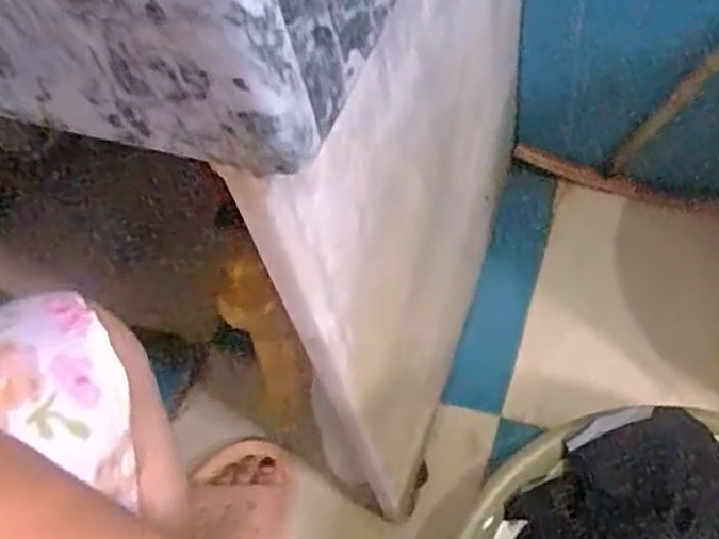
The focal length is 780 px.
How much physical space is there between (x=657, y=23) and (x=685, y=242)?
0.879ft

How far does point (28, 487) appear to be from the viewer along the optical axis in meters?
0.371

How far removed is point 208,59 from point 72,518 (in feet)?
0.724

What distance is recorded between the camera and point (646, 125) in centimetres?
82.0

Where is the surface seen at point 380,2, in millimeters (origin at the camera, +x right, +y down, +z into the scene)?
(10, -105, 304)

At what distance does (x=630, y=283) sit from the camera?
2.911ft

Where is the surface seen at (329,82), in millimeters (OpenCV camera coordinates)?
(-9, -66, 278)

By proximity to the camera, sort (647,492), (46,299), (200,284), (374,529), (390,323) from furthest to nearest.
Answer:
(200,284)
(374,529)
(647,492)
(390,323)
(46,299)

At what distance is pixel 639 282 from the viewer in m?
0.882

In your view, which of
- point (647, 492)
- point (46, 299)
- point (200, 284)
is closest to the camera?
point (46, 299)

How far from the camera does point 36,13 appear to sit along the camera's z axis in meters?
0.255

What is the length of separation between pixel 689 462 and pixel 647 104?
14.97 inches

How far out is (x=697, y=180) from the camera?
84.5 centimetres

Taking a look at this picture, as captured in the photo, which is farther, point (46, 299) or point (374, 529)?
point (374, 529)

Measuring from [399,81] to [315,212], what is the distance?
118 mm

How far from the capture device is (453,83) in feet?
1.775

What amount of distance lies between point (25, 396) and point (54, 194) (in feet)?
1.862

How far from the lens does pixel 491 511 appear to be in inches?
25.13

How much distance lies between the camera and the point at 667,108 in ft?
2.571

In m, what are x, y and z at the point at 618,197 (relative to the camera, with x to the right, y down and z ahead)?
(0.308, -0.085, 0.885)

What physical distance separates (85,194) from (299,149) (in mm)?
707

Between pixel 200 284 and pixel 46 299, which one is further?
pixel 200 284

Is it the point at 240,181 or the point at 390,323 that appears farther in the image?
the point at 390,323
